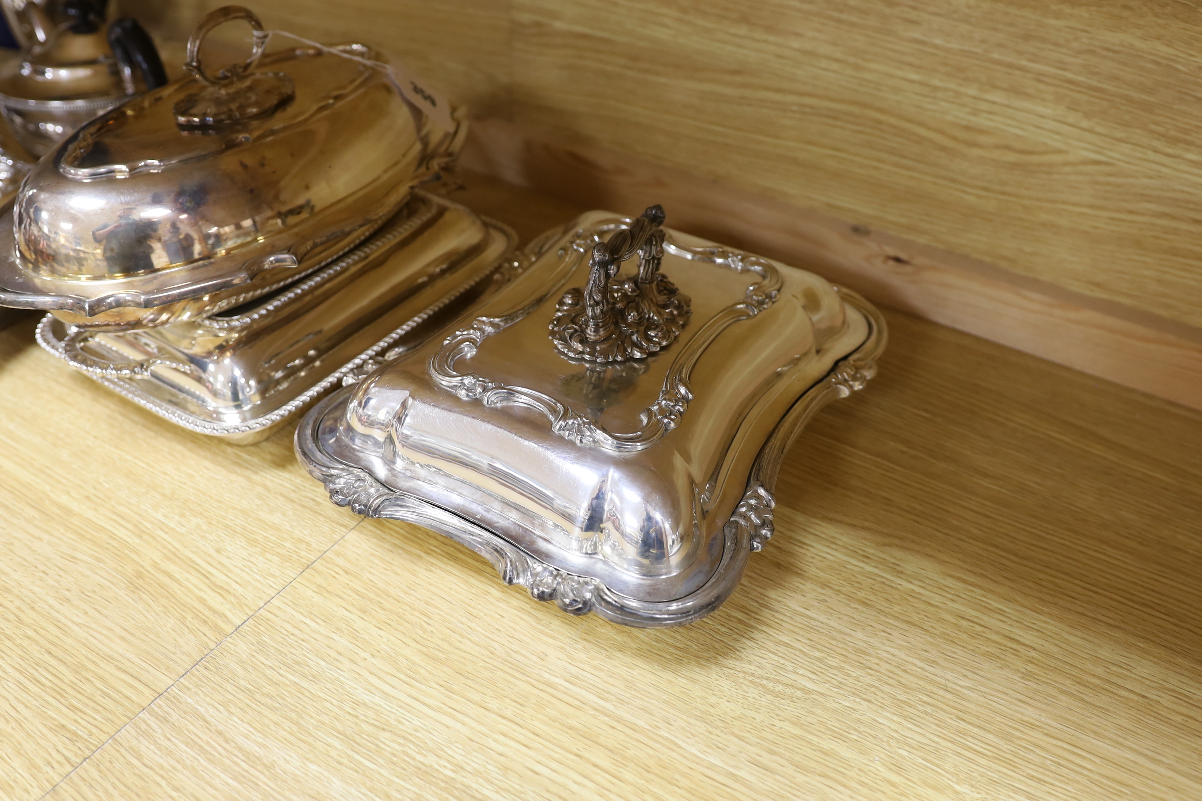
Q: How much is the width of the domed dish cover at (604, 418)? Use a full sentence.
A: In reality, the domed dish cover at (604, 418) is 194mm wide.
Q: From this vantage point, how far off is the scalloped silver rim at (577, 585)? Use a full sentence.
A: The camera sees the scalloped silver rim at (577, 585) at a depth of 540mm.
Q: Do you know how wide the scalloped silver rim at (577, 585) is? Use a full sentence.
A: The real-world width of the scalloped silver rim at (577, 585) is close to 184mm.
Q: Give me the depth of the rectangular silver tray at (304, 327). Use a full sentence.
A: Looking through the camera, the rectangular silver tray at (304, 327) is about 655mm away.
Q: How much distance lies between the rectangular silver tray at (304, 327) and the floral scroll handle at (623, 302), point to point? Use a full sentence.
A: In the real scene, the rectangular silver tray at (304, 327) and the floral scroll handle at (623, 302) are separated by 181mm, point to point.
